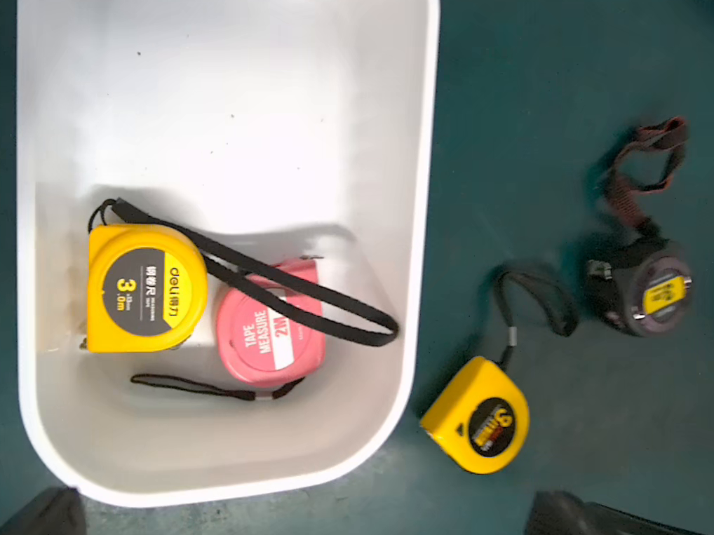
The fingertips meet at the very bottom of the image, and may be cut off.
how far do the fingers have to go forward to get to the black tape measure at (640, 278)
Round it. Answer in a sentence. -> Ignoring sideways offset, the black tape measure at (640, 278) is ahead of the fingertips along the tool axis by 20 centimeters.
does the gripper need to shift left to line up with the black tape measure at (640, 278) -> No
